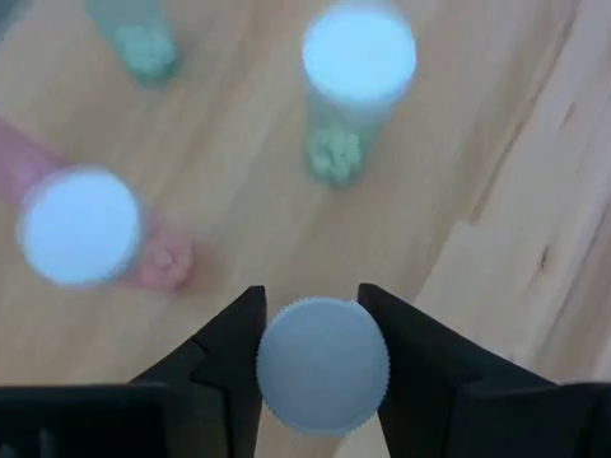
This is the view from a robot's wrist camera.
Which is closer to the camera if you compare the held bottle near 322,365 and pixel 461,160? Of the held bottle near 322,365 and pixel 461,160, the one in front from the camera's view is the held bottle near 322,365.
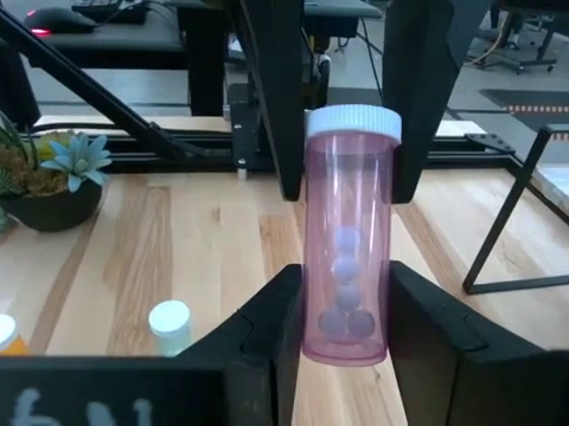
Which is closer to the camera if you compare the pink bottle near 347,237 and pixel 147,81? Of the pink bottle near 347,237 and pixel 147,81, the one in front from the camera's view is the pink bottle near 347,237.
